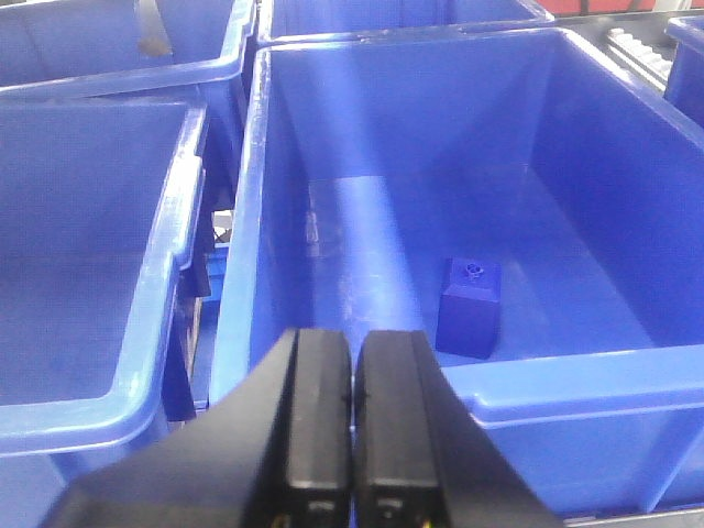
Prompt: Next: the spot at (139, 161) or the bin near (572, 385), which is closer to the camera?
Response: The bin near (572, 385).

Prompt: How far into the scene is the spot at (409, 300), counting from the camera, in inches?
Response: 20.2 in.

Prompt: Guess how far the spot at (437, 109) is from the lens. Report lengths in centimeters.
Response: 64.2 cm.

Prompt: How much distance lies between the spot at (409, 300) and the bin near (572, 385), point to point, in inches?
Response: 10.8 in.

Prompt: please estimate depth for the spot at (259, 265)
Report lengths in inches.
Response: 12.6 in.

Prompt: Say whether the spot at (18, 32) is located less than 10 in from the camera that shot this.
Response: Nope.

